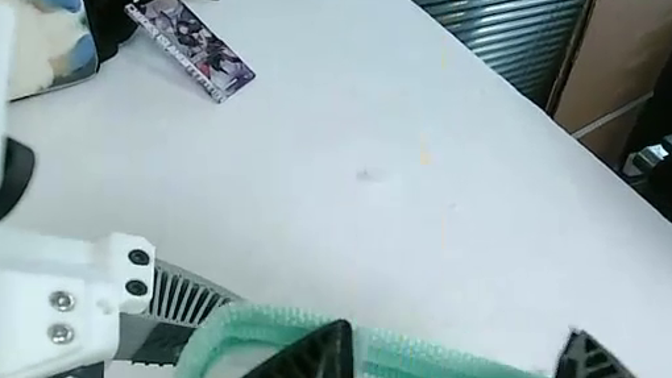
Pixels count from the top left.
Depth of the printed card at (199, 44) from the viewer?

19.1 inches

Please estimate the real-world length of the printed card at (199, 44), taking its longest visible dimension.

3.8 inches

